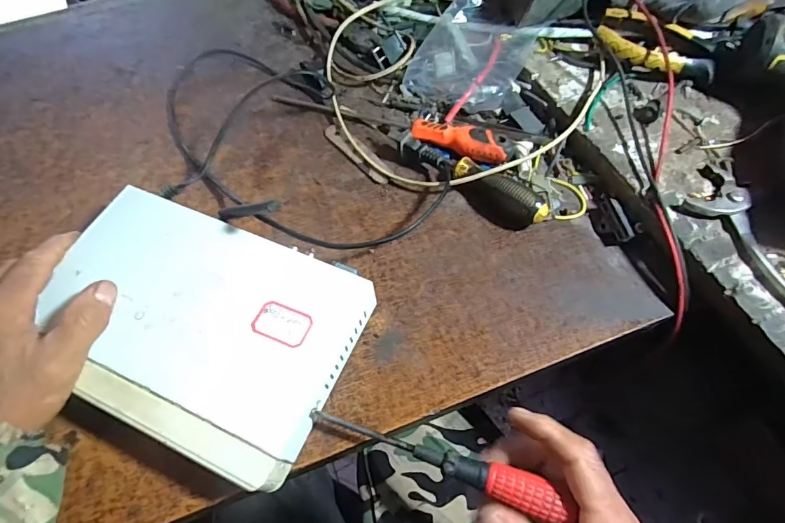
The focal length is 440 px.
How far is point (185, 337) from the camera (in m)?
0.29
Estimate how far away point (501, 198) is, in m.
0.35
